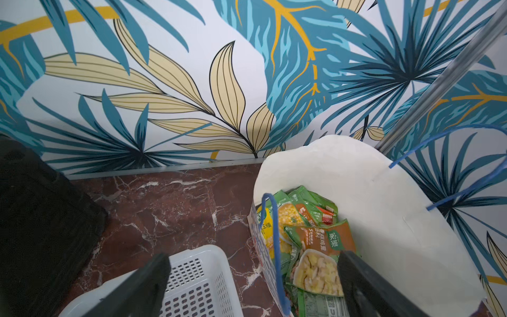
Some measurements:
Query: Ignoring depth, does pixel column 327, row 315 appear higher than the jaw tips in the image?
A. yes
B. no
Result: B
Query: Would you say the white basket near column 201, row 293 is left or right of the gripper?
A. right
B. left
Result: B
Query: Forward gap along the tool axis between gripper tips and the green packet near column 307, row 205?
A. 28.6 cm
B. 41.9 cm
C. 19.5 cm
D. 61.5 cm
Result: A
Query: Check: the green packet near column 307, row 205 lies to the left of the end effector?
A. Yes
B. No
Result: B
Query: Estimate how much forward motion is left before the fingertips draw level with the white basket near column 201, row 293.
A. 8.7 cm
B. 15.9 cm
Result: B
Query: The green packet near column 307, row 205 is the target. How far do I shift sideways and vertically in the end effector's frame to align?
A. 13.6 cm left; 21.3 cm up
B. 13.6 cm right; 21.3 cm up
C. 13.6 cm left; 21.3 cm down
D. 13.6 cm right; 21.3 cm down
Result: D
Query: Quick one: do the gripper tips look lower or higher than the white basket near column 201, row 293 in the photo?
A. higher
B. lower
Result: A
